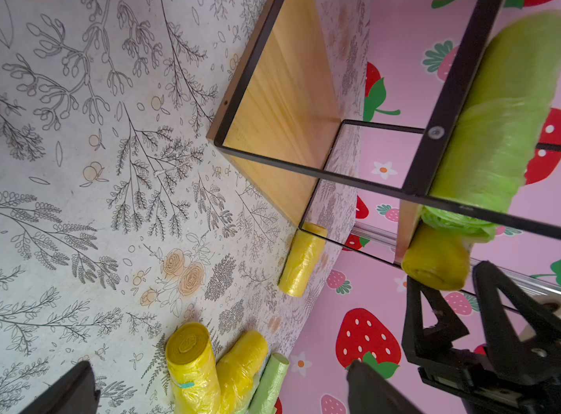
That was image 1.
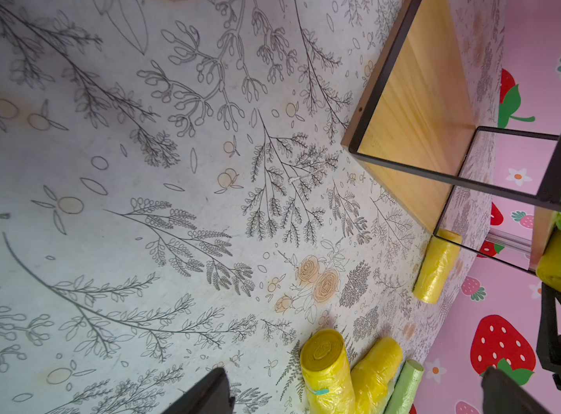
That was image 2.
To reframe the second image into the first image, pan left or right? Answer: right
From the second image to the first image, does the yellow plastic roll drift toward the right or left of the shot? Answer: left
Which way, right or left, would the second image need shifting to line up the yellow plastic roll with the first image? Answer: left
